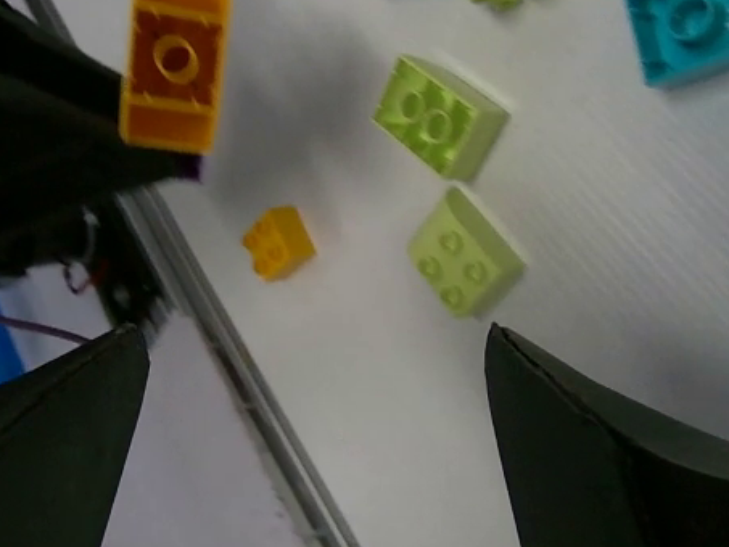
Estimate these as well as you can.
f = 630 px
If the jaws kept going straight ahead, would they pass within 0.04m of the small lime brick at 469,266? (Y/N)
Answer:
N.
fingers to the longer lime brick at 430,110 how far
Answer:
About 0.142m from the longer lime brick at 430,110.
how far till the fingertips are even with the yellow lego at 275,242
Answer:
Around 0.147m forward.
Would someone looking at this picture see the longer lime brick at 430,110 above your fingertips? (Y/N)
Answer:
Y.
